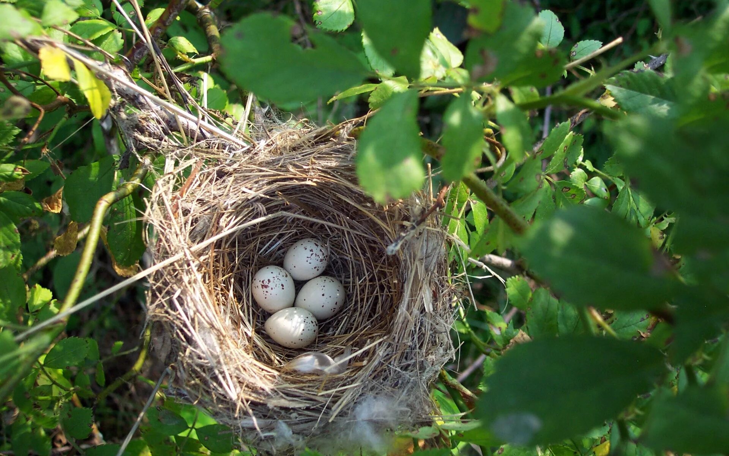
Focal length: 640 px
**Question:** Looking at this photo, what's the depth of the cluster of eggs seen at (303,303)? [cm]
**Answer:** 23 cm

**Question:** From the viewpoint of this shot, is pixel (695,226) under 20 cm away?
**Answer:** Yes

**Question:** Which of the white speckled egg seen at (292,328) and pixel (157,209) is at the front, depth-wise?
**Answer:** Pixel (157,209)

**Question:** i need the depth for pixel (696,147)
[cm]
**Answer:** 9 cm

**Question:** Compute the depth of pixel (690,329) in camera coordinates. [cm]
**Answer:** 10 cm

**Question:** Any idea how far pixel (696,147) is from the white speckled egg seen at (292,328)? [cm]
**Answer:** 14 cm

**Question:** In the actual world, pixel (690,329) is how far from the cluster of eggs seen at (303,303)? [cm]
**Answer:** 14 cm

